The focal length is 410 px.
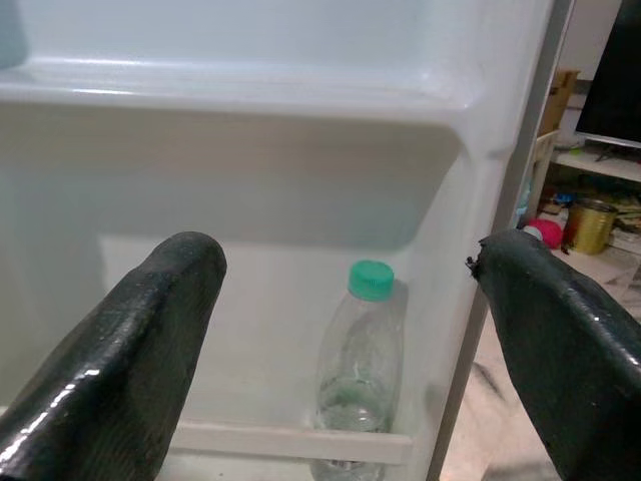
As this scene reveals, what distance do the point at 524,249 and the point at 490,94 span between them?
0.357 ft

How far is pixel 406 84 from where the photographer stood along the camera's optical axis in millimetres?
228

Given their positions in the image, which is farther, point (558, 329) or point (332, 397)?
point (332, 397)

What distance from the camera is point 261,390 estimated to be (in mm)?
322

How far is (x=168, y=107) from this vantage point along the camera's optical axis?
0.182 meters

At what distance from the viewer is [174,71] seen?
0.740 feet

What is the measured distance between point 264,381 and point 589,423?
283mm

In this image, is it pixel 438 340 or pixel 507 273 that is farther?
pixel 438 340

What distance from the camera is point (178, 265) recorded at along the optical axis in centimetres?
7.8

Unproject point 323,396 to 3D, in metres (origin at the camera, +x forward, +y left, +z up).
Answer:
(0.298, -0.003, -0.118)

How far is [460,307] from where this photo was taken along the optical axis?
0.659 ft

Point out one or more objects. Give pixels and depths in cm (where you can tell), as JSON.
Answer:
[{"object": "green cap", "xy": [371, 280], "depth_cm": 25.0}, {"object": "clear bottle", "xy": [358, 376]}]

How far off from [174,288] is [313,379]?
265 millimetres

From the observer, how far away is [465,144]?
0.586ft

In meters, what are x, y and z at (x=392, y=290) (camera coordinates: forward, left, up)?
(0.263, -0.048, -0.034)

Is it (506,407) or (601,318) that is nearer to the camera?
(601,318)

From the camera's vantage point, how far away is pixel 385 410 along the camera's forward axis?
0.277m

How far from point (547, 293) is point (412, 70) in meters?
0.188
